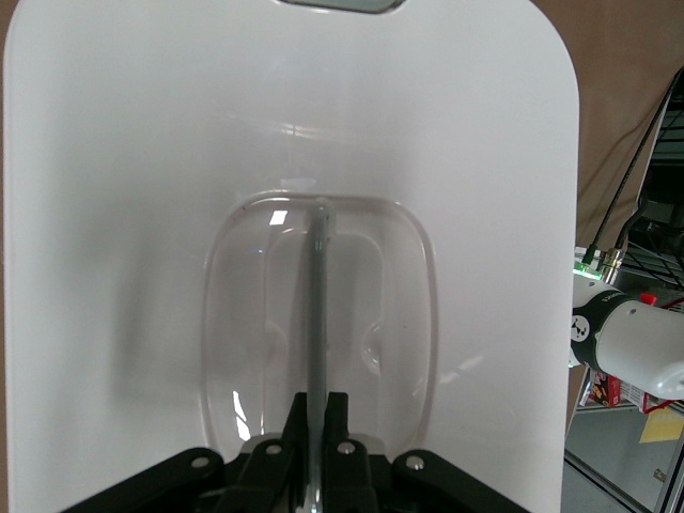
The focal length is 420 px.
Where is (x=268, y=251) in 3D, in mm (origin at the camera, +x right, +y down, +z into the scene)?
(-39, -5, 210)

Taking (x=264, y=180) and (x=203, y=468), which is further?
(x=264, y=180)

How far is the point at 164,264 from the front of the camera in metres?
0.206

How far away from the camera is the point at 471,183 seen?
22.3 cm

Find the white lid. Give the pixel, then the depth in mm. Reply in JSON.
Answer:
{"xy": [128, 172], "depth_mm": 196}

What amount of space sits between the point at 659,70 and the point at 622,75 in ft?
0.303

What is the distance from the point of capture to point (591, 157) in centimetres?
68.5

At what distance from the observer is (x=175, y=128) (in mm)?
198

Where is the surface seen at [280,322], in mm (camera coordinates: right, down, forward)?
(-33, 31, 210)

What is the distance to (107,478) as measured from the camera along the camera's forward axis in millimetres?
194

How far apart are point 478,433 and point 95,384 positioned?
0.199 meters

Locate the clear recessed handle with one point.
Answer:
[320,310]

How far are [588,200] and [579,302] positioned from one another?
214mm

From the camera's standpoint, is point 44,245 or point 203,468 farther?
point 44,245

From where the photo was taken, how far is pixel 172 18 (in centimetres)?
18.6

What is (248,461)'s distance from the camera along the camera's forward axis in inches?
4.42

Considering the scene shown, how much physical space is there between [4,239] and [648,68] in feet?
2.924

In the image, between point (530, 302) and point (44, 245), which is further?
point (530, 302)

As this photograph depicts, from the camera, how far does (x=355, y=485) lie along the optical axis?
0.311 ft
